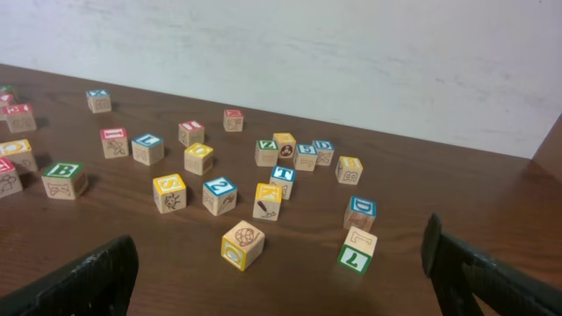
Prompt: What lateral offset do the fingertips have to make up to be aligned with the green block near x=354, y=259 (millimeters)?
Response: Right by 77 mm

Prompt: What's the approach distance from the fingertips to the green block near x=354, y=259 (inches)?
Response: 6.0 in

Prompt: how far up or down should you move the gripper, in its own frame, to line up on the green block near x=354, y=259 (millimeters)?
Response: Down by 147 mm

